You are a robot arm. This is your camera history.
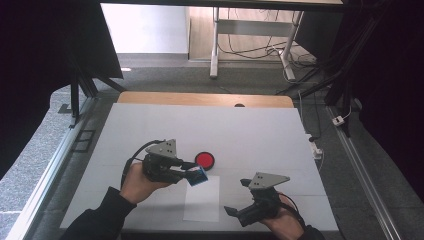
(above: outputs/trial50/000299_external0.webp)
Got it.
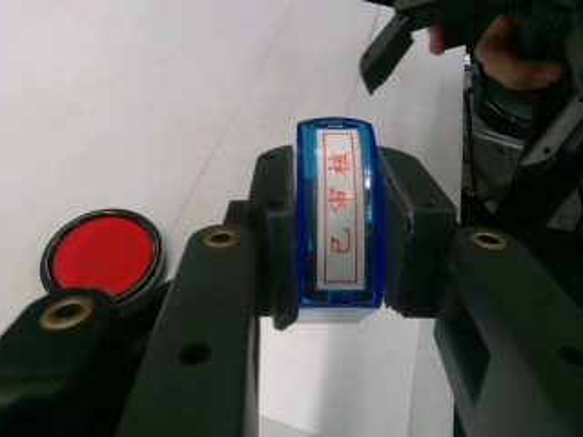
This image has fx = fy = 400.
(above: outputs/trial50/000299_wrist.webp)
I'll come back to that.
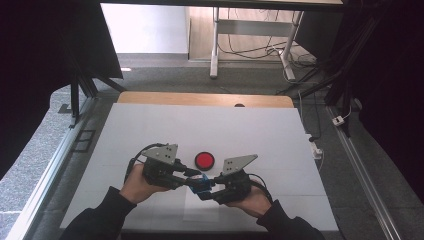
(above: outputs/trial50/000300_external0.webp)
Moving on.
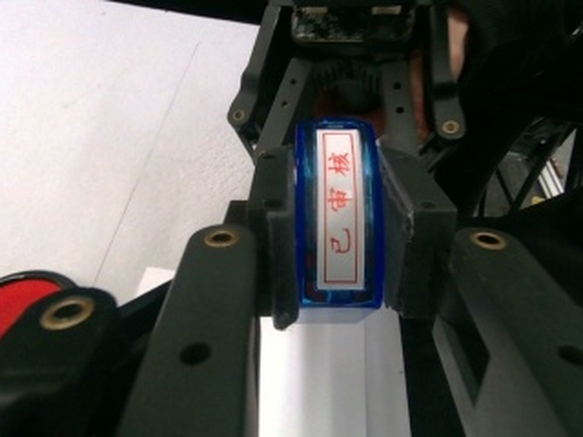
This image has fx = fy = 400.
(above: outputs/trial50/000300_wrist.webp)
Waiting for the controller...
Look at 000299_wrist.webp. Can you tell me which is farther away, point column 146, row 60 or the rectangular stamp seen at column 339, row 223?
point column 146, row 60
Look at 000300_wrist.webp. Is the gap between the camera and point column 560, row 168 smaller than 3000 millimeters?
yes
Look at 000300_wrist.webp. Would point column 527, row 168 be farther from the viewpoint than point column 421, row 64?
yes
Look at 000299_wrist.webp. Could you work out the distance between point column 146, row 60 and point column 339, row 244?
334 millimeters
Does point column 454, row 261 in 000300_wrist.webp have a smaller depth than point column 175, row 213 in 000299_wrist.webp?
yes
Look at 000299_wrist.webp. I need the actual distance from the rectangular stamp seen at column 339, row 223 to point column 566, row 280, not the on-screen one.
287 millimeters
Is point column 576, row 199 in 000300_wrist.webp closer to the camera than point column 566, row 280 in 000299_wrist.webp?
no
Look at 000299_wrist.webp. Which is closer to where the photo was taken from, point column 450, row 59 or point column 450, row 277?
point column 450, row 277
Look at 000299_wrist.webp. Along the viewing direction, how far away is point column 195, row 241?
80 millimeters
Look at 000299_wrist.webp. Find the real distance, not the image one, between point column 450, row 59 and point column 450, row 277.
410 millimeters
